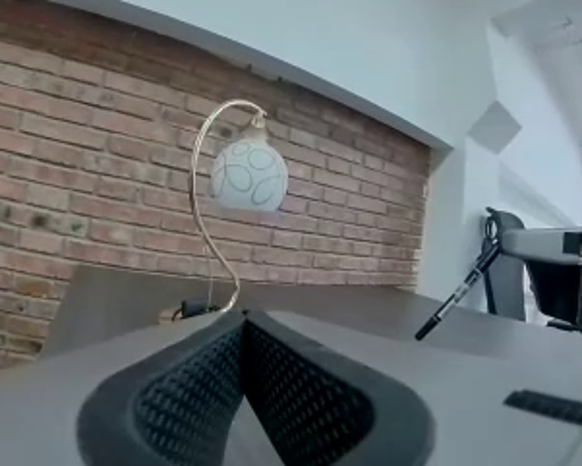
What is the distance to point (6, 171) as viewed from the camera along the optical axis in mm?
506

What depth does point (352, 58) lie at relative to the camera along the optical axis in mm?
900

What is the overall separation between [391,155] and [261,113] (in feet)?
3.007

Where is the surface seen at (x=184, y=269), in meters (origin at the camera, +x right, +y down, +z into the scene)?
(-0.298, 0.113, 0.809)

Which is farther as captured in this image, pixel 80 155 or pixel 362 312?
pixel 362 312

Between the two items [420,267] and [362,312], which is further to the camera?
[420,267]

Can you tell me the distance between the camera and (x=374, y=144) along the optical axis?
1.182 metres

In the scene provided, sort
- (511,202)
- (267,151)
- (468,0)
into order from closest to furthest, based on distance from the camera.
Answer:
(267,151), (468,0), (511,202)

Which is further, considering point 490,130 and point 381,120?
point 490,130

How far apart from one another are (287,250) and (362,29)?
0.855 metres

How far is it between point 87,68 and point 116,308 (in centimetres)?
62.0

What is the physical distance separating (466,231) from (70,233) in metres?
1.517

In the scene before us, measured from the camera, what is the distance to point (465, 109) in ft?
4.072

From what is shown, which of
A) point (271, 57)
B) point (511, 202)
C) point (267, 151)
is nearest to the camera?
point (267, 151)

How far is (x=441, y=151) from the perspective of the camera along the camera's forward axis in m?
1.359

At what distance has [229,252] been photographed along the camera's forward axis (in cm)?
88.0

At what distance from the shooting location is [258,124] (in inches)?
19.05

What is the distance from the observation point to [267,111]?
0.892 meters

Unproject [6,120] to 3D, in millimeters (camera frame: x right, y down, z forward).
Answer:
(-704, -244, 481)

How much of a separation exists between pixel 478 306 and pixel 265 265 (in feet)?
3.689

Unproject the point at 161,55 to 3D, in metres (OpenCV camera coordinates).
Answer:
(-0.364, -0.502, 0.672)

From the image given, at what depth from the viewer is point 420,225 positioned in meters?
1.417

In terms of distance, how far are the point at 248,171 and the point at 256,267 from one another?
547mm
